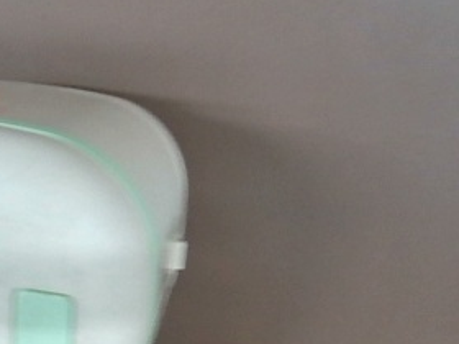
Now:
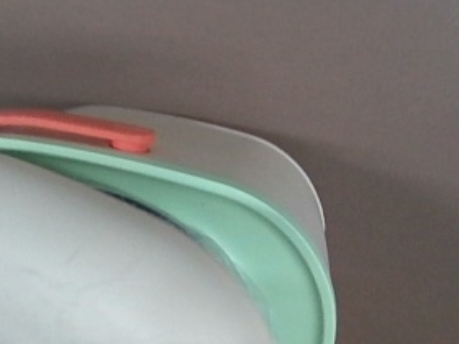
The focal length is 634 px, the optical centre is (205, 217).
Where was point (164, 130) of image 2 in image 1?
[20, 94]
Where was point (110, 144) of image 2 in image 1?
out of view
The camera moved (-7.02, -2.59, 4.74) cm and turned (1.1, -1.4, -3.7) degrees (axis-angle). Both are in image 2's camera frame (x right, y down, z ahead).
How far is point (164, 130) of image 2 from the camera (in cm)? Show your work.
Same point in image 1: (20, 94)
Lens distortion: small
With the camera's turn undone = (20, 94) rotated by (-1.1, 1.4, 3.7) degrees = (45, 96)
Parallax in x = 45 - 164 = -119 px
Pixels from centre = 45 - 205 = -160 px
Depth = (focal length × move right - pixels from centre × move ahead) / parallax = (634 × (-7.02) - (-160) × 4.74) / (-119) = (-4450.68 - (-758.4)) / (-119) = -3692.28 / (-119) = 31.0 cm
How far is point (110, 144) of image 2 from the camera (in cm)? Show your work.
Same point in image 1: out of view, so can't triangulate
Estimated depth ≈ 24.8 cm
